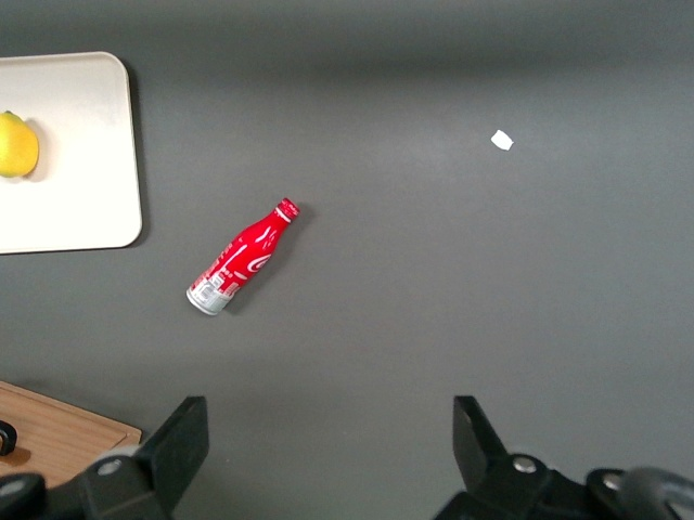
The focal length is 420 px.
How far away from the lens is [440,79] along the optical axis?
0.575 metres

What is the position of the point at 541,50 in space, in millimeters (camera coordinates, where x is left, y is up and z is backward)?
(-261, 290, -570)

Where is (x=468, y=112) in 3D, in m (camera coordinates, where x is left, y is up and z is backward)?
(-0.162, 0.206, -0.576)

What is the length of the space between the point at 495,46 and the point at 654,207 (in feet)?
1.042

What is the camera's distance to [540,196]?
582mm

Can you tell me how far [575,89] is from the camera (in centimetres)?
57.3

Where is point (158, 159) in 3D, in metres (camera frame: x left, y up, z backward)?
(0.273, 0.143, -0.588)

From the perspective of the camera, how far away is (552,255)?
0.586m

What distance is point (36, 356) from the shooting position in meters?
0.600

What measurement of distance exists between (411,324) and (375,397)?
117mm

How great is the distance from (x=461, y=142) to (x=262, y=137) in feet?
0.908

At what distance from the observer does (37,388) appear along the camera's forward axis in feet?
1.976

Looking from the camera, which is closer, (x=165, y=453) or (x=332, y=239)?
(x=165, y=453)

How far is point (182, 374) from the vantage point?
602 millimetres

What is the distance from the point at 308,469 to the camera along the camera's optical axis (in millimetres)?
607

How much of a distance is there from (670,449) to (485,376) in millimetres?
292

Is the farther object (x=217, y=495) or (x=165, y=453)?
(x=217, y=495)

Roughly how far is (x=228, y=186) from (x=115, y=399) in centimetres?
35.1

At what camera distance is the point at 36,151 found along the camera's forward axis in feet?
1.885

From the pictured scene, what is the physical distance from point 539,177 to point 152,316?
58.4 centimetres

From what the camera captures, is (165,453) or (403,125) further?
(403,125)
